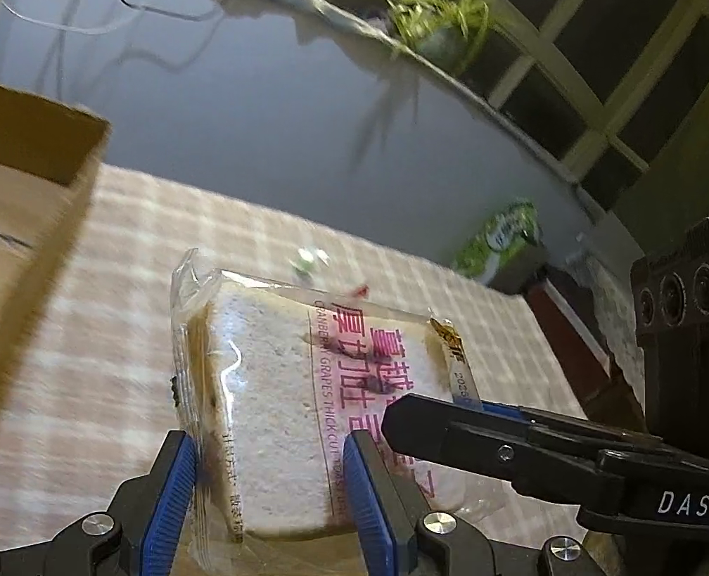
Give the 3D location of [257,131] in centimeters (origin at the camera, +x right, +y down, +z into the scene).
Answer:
(-17.0, -29.3, 75.4)

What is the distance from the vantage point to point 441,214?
1052 millimetres

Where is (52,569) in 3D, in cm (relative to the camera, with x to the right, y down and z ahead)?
(-4.9, 4.8, 4.8)

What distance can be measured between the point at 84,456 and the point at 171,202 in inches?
8.87

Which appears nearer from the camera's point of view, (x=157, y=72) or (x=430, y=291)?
(x=430, y=291)

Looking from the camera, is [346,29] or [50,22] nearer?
[50,22]

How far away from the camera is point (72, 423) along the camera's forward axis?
0.531 ft

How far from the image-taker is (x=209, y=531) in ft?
0.34

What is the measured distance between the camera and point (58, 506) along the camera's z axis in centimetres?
13.1

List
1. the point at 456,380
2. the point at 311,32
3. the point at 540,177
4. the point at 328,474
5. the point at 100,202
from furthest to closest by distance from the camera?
the point at 540,177 > the point at 311,32 > the point at 100,202 > the point at 456,380 > the point at 328,474

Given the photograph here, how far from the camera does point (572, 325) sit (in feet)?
3.25

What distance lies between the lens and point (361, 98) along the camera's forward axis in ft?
2.54

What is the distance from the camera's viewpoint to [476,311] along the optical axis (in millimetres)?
515

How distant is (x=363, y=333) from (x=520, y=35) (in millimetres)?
1900

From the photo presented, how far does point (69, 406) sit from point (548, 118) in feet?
7.38

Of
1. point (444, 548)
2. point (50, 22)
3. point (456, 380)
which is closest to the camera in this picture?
point (444, 548)

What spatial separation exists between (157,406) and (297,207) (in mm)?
745

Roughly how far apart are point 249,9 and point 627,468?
74.3 cm

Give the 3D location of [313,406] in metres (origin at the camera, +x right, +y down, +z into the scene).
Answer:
(-0.012, 0.035, 0.124)

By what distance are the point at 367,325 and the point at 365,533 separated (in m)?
0.08

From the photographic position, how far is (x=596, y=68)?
5.630 ft

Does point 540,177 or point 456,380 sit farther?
point 540,177

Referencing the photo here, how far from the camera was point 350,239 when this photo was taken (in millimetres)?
451
